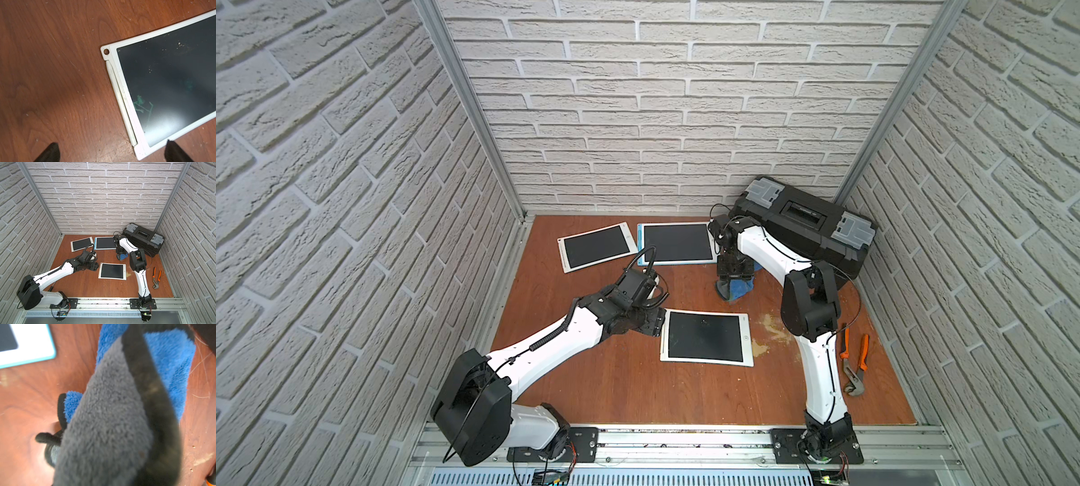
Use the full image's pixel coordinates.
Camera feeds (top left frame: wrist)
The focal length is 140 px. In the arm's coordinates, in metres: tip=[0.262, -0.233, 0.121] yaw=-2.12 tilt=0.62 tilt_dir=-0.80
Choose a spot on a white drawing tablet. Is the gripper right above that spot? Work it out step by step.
White drawing tablet: pixel (183, 80)
Going straight down, the gripper lands at: (100, 114)
Gap right in the picture ≈ 0.129 m
Gap up in the picture ≈ 0.045 m
Picture right, in the arm's axes = (cos(yaw), sin(yaw)) = (cos(-2.12), sin(-2.12)) = (-0.522, -0.853)
Picture up, in the arm's axes = (-sin(yaw), cos(yaw)) = (0.853, -0.522)
Move = gap right · picture right + gap up · picture up = 0.129 · (-0.522, -0.853) + 0.045 · (0.853, -0.522) = (-0.029, -0.134) m
Target = tip + move = (0.262, -0.233) + (-0.029, -0.134) = (0.233, -0.367) m
Distance to move = √((-0.029)² + (-0.134)²) = 0.137 m
Lined up (within 0.02 m)? 0.137 ≥ 0.02, so no
